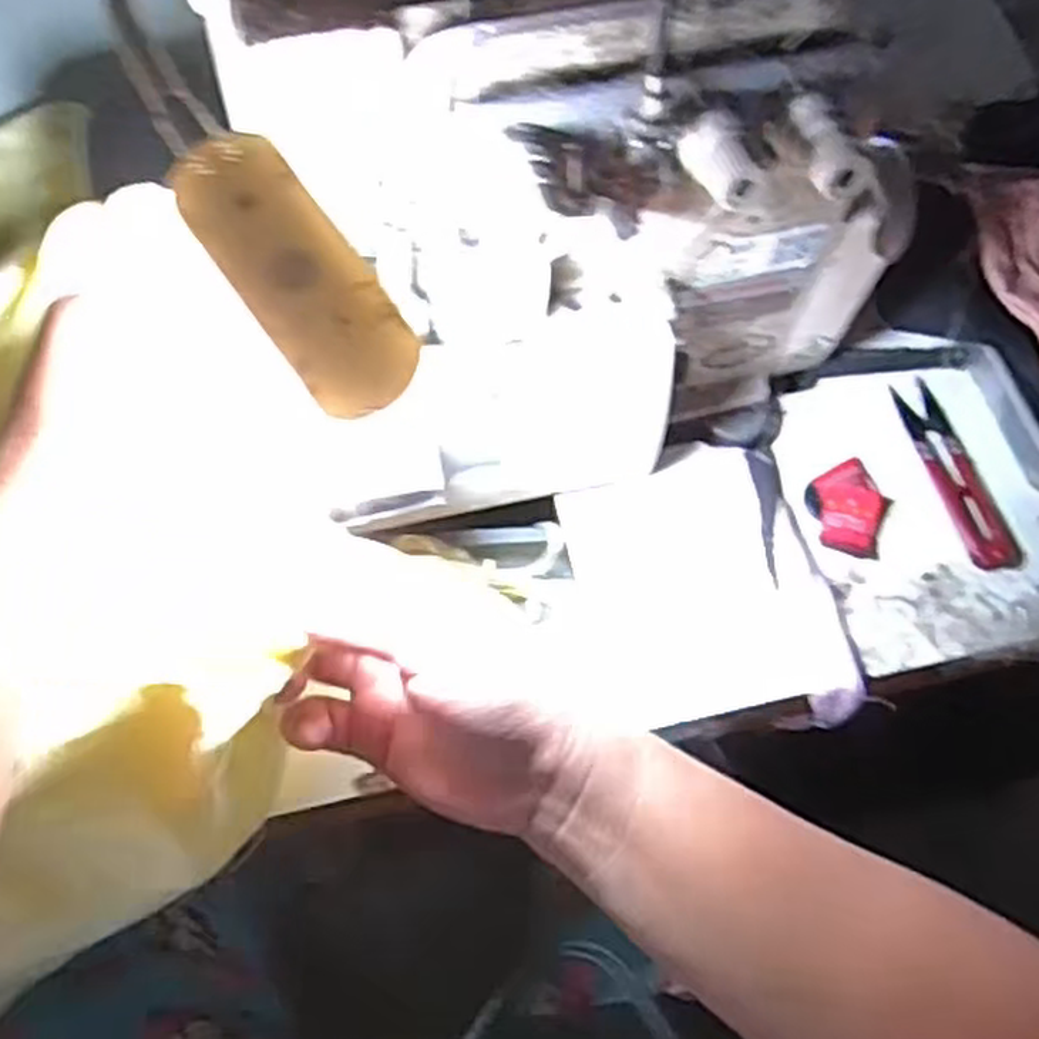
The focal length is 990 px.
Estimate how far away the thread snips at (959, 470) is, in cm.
47.8
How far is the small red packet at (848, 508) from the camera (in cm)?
46.9
